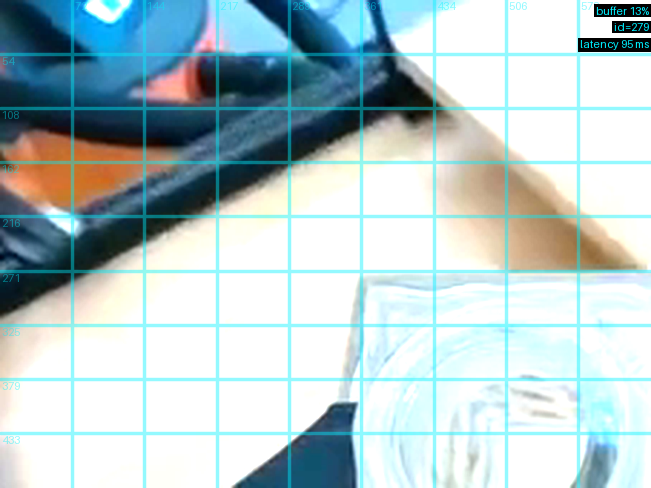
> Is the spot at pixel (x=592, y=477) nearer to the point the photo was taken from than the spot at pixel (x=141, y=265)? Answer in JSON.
{"result": true}
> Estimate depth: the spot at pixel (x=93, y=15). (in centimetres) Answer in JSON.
{"result_cm": 133.1}
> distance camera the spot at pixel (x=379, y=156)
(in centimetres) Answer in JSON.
{"result_cm": 41.3}
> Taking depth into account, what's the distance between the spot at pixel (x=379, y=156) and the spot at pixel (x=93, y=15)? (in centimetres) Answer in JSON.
{"result_cm": 101.1}
